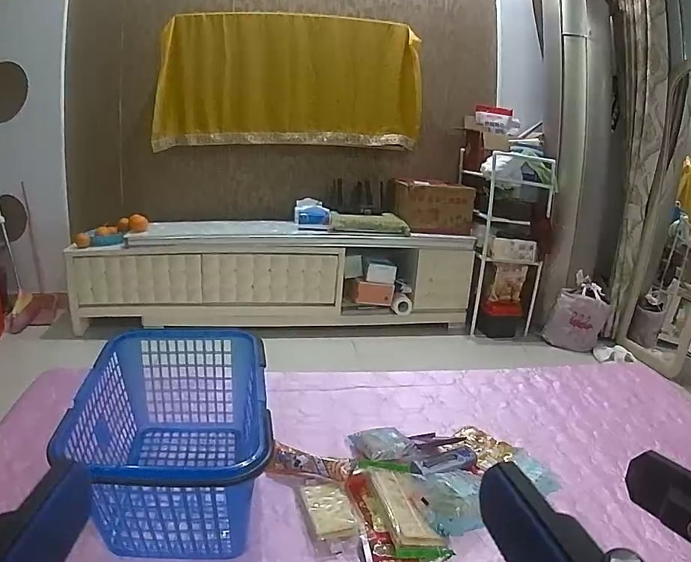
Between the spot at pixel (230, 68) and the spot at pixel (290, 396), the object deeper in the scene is the spot at pixel (230, 68).
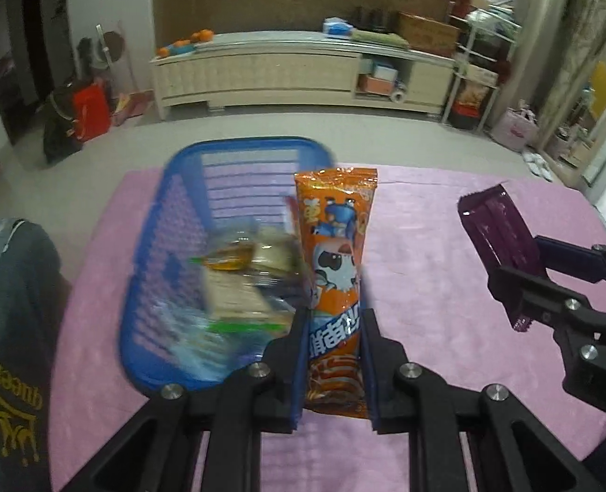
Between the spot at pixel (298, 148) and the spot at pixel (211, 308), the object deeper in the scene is the spot at pixel (298, 148).
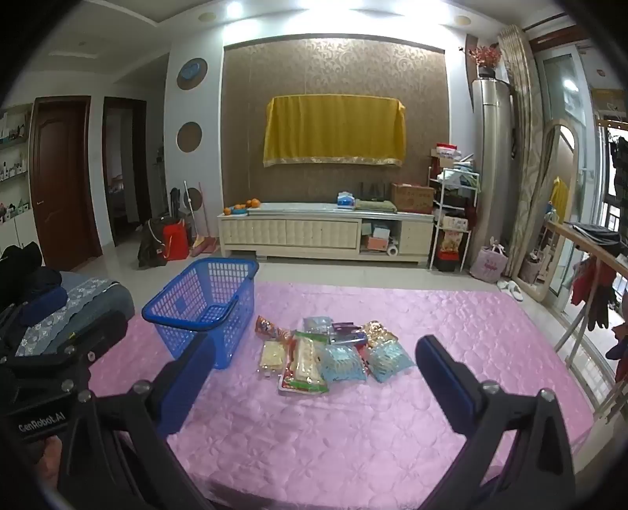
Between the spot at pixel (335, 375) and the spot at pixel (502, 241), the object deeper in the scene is the spot at pixel (502, 241).
